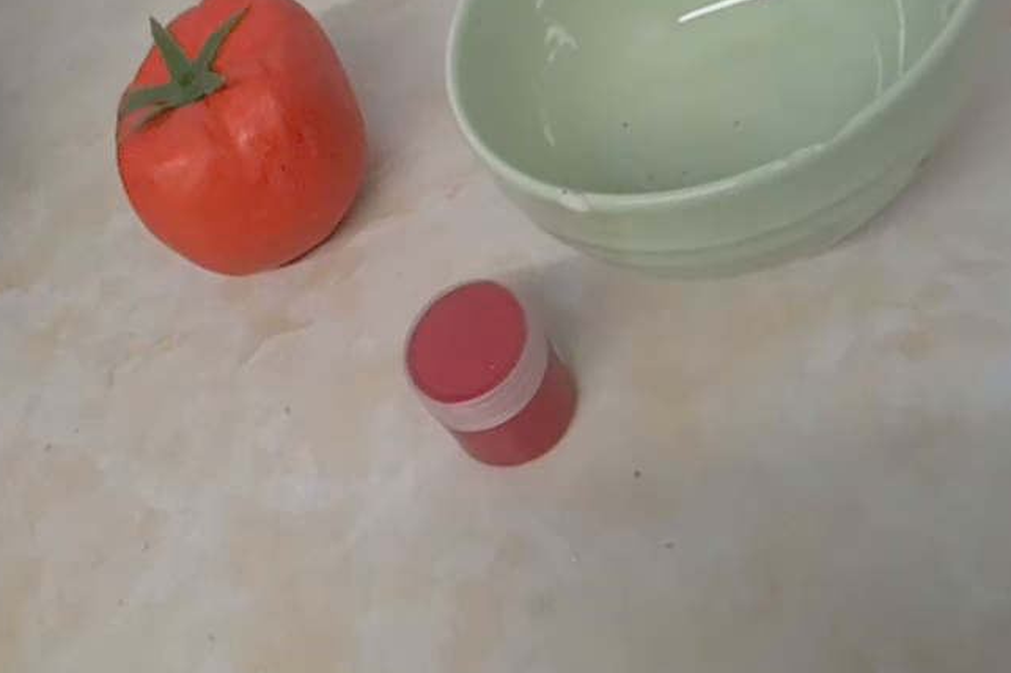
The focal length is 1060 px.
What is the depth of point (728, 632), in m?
0.220
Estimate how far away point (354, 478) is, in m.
0.285
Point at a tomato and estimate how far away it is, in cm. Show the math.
Pixel: (239, 110)
Edge pixels: (177, 16), (298, 257)
Span in the image = sqrt((298 - 177)**2 + (257 - 16)**2) = 270 px
Actual span ~ 7.6 cm
Distance = focal length * actual span / span in the image = 1060 * 7.6 / 270 = 29.8 cm
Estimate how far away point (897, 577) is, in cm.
21.0
